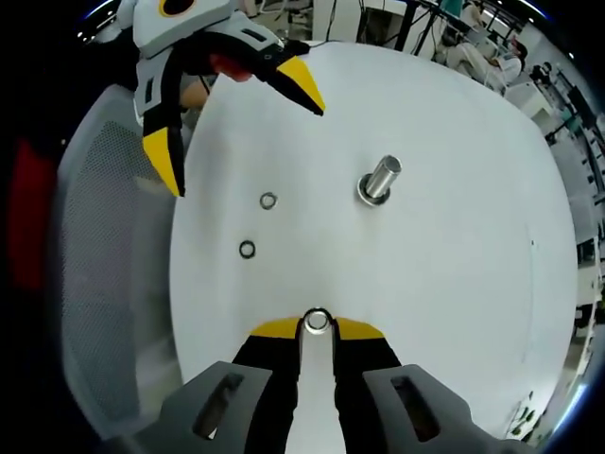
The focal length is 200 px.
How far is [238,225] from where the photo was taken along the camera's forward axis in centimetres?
20.1

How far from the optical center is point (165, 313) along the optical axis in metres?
0.220

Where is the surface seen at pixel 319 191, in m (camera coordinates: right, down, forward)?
(0.011, -0.042, 0.210)

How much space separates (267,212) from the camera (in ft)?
0.671

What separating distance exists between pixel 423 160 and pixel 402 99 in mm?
124

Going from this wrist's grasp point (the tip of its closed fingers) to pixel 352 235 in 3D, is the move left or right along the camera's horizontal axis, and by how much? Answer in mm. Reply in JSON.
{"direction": "right", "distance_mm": 39}

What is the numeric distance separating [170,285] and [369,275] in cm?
22.1

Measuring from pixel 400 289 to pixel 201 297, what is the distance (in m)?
0.209

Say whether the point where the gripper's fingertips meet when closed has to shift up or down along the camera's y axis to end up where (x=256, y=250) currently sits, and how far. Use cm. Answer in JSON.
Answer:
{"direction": "up", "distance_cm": 4.3}

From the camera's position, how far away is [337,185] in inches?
8.33

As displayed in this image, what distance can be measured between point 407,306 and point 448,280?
0.063m

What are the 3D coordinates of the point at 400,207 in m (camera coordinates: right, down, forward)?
(0.101, -0.026, 0.207)

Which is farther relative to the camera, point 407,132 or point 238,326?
point 407,132

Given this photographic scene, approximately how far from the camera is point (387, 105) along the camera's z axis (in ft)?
0.804

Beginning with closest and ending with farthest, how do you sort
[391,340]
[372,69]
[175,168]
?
[175,168] < [391,340] < [372,69]

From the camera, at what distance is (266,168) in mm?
216

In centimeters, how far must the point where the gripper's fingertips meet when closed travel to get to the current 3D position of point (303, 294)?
6.1

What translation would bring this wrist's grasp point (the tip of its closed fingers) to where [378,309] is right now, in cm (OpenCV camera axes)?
(6.5, 1.7, 5.7)

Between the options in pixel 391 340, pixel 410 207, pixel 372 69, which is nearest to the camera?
pixel 391 340

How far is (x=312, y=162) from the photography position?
21.8 cm

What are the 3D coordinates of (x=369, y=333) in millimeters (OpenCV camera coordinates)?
(28, 49, 85)

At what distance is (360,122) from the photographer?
0.234 meters

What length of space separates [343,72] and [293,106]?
0.434 ft

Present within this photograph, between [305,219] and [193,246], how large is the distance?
0.129 metres

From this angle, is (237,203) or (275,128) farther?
(275,128)

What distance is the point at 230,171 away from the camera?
0.216m
